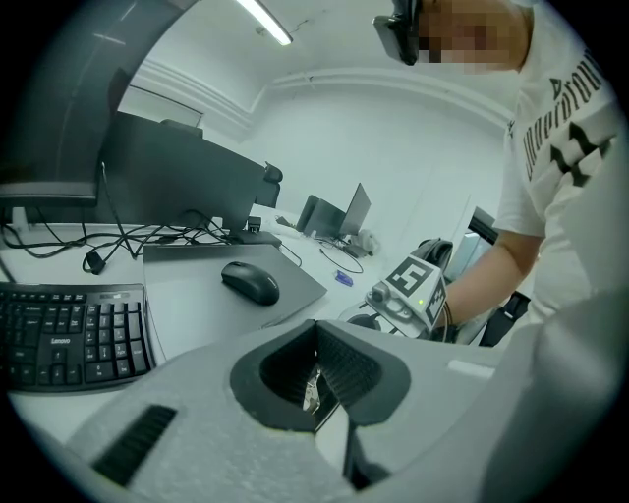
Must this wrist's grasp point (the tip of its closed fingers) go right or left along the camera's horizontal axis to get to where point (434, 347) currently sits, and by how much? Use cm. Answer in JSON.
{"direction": "right", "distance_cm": 4.6}

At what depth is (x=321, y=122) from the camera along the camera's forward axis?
1912 millimetres

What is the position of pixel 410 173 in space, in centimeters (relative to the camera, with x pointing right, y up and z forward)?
(109.1, 84.2, 143.4)

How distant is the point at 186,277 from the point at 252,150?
3335mm

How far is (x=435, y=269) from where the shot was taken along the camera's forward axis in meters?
0.16

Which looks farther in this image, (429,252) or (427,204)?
(427,204)

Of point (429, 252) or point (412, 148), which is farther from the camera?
point (412, 148)

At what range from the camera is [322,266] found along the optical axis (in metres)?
0.61

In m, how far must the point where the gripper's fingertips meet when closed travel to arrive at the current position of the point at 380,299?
0.13

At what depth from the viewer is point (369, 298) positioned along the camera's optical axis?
220 mm

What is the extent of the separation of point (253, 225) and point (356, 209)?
31.46 inches

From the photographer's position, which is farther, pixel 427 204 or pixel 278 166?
pixel 278 166

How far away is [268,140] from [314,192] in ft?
5.10

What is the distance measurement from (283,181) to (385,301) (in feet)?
7.97

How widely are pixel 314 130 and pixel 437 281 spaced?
2618 millimetres

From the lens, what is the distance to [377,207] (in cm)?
163.1

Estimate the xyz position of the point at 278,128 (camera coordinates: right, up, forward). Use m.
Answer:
(-0.668, 2.211, 2.303)

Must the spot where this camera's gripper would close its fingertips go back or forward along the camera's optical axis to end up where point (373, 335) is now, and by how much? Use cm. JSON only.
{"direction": "back", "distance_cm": 3.5}

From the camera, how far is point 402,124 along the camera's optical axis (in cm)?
140.2

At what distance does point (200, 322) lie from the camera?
6.13 inches

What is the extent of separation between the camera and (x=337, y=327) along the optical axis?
0.10 metres

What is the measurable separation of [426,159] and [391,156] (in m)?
0.41

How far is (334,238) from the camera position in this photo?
50.35 inches

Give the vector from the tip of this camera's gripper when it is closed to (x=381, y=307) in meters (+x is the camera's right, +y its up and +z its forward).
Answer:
(0.090, -0.034, 0.089)

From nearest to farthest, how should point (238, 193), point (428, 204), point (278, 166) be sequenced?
1. point (238, 193)
2. point (428, 204)
3. point (278, 166)

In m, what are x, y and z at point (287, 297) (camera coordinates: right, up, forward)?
(-0.056, -0.105, 0.299)

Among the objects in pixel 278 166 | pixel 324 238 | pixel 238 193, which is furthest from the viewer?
pixel 278 166
